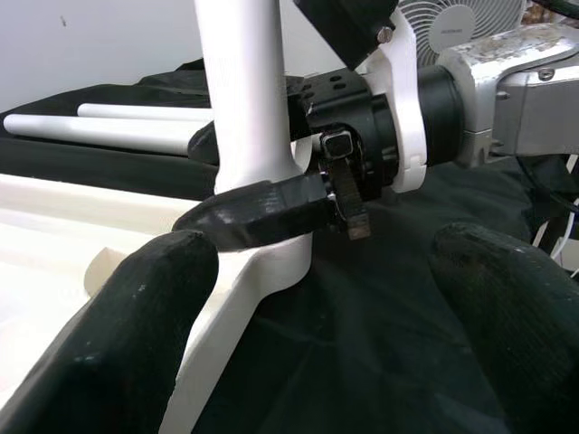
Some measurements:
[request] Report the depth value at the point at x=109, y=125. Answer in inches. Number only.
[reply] 14.9
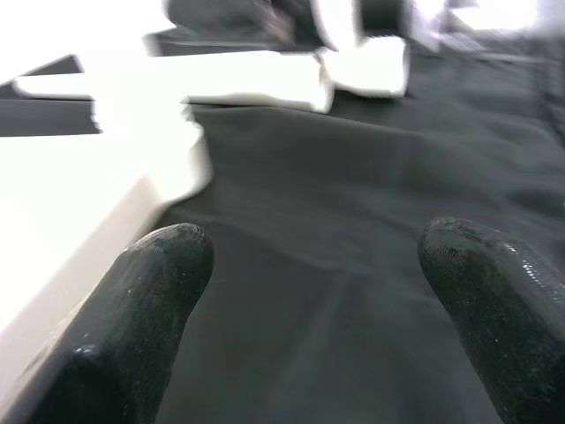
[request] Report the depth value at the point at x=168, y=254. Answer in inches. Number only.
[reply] 3.0
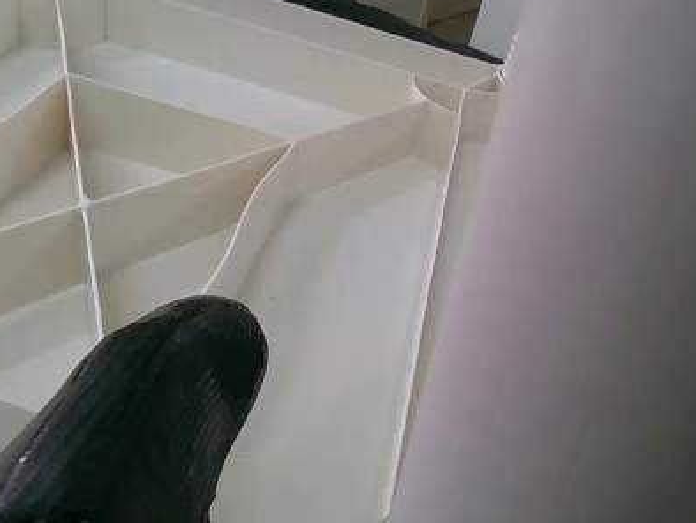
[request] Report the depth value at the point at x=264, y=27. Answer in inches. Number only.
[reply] 13.2
